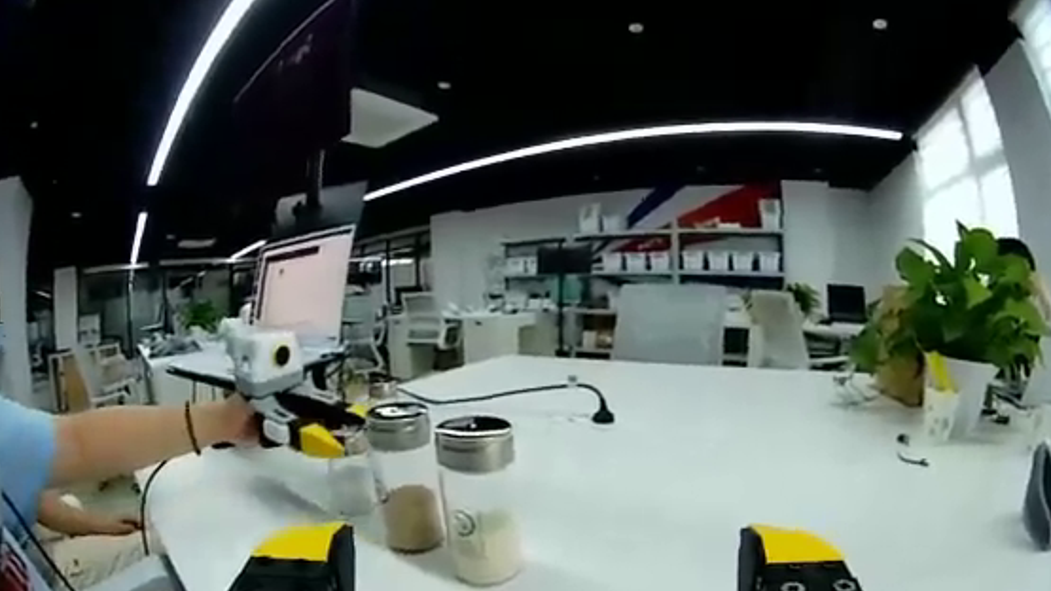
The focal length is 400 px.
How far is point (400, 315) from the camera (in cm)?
413.2
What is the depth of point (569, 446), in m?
0.559
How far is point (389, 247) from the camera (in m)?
5.673
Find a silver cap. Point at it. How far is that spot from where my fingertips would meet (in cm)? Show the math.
Where the fingertips would meet: at (582, 513), depth ≈ 12.8 cm
Silver cap: at (474, 446), depth ≈ 25.1 cm
Forward = object depth - fingertip depth = 25.1 - 12.8 = 12.3 cm
Right of the fingertips ≈ -5.9 cm
Down from the fingertips ≈ 0.6 cm
Total distance = sqrt(forward^2 + right^2 + down^2) = sqrt(12.3^2 + (-5.9)^2 + 0.6^2) = 13.7 cm
